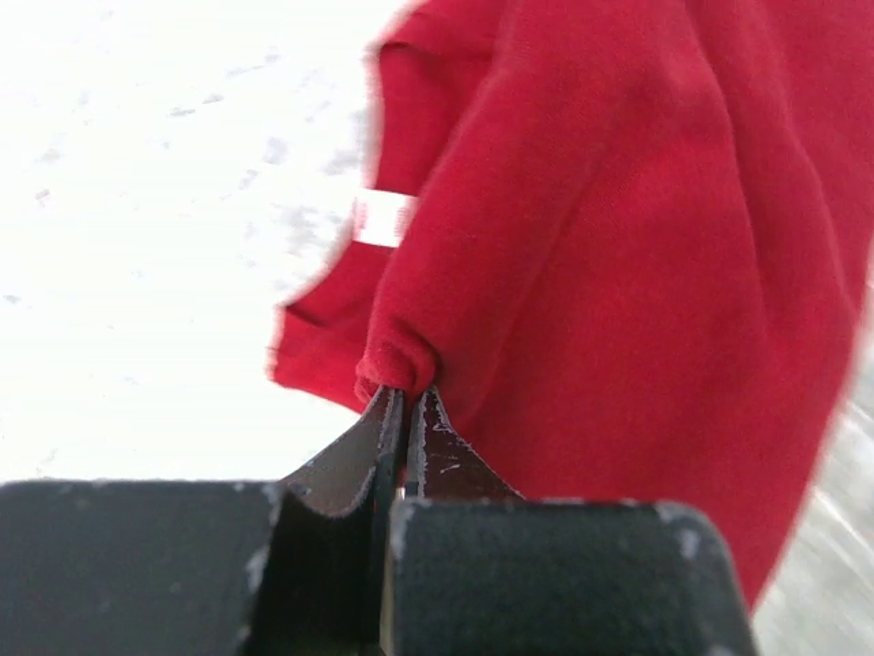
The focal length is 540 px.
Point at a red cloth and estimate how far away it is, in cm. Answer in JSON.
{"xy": [623, 280], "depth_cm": 18.8}
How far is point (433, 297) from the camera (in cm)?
14.8
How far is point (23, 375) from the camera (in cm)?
30.3
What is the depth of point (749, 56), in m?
0.201
